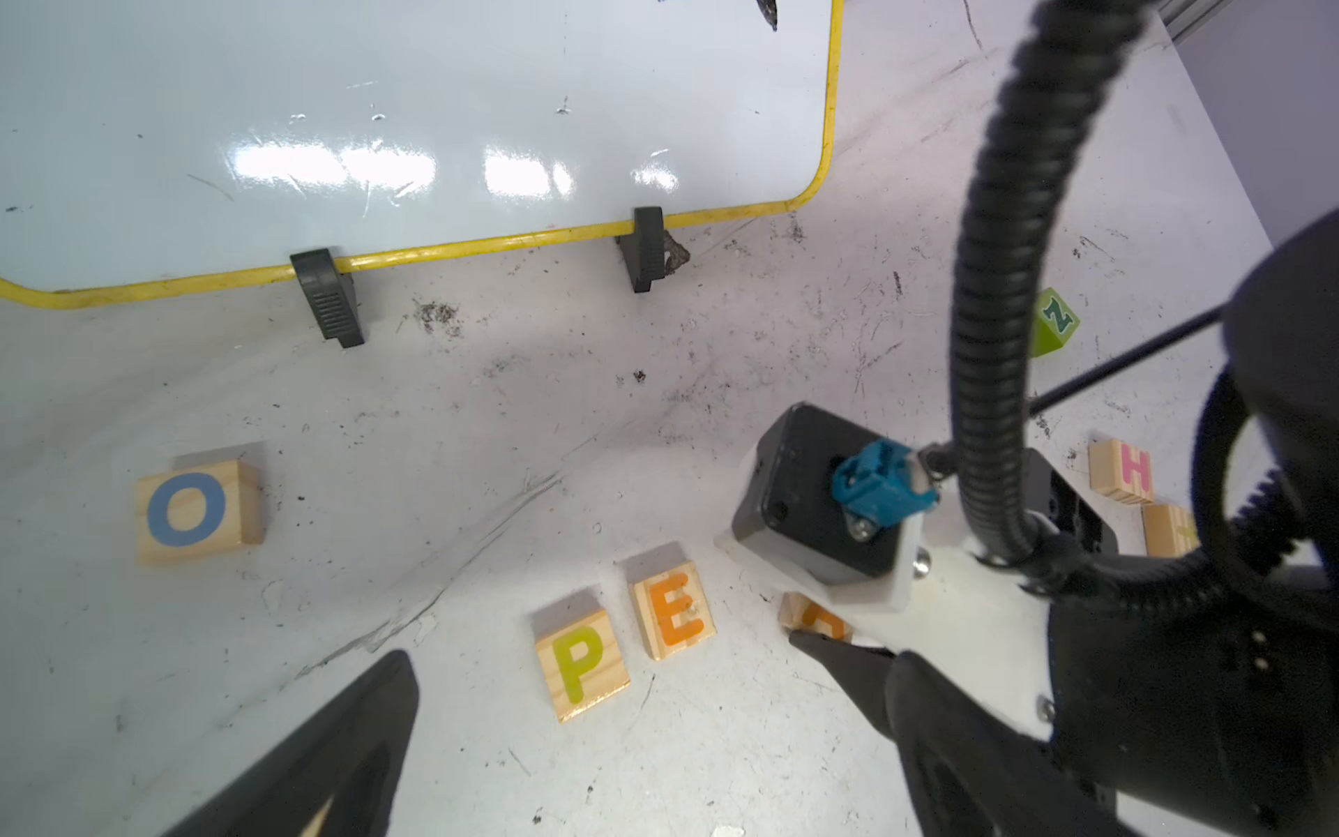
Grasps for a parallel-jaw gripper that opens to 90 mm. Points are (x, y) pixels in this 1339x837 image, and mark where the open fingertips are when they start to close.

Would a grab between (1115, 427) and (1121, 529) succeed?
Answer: Yes

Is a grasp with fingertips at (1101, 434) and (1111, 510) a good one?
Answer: Yes

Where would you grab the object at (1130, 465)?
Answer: [[1108, 517], [1116, 432]]

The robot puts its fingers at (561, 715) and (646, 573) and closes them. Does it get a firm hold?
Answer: No

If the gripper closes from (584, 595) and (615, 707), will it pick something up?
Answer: Yes

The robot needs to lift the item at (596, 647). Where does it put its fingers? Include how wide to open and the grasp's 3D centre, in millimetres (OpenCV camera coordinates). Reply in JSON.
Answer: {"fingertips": [[554, 602], [605, 719]], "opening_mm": 48, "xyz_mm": [-33, 96, 195]}

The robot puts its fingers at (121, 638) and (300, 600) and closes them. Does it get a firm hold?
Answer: No

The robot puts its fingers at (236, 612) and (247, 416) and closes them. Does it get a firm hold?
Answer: Yes

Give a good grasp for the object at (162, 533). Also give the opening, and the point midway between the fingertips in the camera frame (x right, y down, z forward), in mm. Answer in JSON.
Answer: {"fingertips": [[119, 534], [292, 497]], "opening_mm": 53, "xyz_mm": [-169, 36, 177]}

